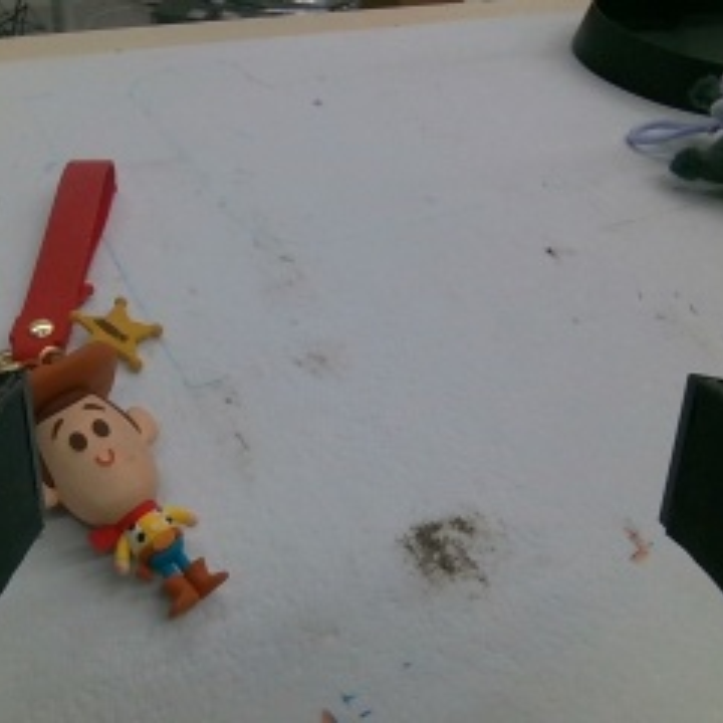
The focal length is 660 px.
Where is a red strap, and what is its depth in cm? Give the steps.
Pixel: (85, 194)
Endpoints: (39, 253), (85, 268)
Span in the image = √((85 - 39)² + (268 - 253)²) = 48 px
Real span ≈ 1.7 cm
Depth = focal length × real span / span in the image = 660 × 1.7 / 48 = 23.4 cm
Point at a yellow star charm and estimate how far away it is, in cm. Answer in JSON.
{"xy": [128, 329], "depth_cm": 21.2}
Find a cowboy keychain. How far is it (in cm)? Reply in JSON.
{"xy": [91, 435], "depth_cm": 15.8}
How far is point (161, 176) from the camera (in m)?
0.29
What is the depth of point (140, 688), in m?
0.14
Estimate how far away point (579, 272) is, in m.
0.27
